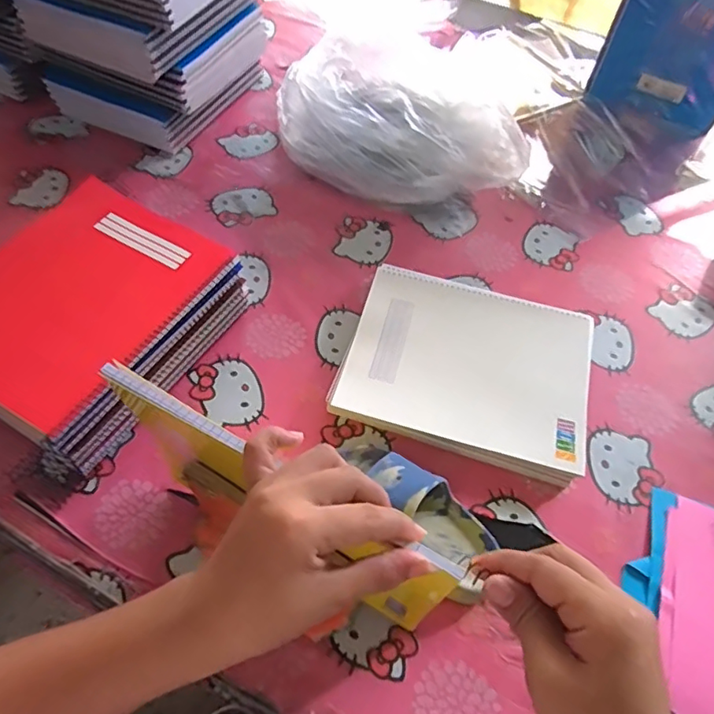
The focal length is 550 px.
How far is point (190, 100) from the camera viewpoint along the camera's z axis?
2.457 ft

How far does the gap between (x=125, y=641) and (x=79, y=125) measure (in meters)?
0.789

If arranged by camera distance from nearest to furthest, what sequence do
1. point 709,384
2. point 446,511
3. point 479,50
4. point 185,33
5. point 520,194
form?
point 446,511
point 709,384
point 185,33
point 520,194
point 479,50

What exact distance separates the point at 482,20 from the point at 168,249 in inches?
35.37

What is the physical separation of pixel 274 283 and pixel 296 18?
70.1 centimetres

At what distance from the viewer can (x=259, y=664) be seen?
16.96 inches

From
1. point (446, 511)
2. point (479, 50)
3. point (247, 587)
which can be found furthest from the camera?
point (479, 50)

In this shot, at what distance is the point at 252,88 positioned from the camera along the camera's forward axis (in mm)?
877

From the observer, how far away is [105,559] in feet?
1.573

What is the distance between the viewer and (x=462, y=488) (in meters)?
0.533

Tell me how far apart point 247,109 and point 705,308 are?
0.708 meters

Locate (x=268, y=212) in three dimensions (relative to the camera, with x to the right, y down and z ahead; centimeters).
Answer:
(-11.9, -19.4, 73.5)

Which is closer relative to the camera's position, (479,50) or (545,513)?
(545,513)

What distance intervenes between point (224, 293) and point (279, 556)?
37.3cm

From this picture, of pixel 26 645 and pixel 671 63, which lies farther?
pixel 671 63

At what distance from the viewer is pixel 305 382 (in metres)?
0.592

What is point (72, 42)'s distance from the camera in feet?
2.370

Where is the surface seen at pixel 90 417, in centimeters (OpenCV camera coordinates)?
(-23.3, 5.3, 48.0)

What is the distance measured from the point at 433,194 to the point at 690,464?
1.415ft

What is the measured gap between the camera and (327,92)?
69.3cm

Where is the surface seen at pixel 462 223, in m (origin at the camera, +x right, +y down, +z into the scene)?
(0.141, -0.178, 0.729)

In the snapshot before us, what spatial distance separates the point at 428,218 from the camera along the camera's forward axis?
28.98 inches

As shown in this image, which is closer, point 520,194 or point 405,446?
point 405,446
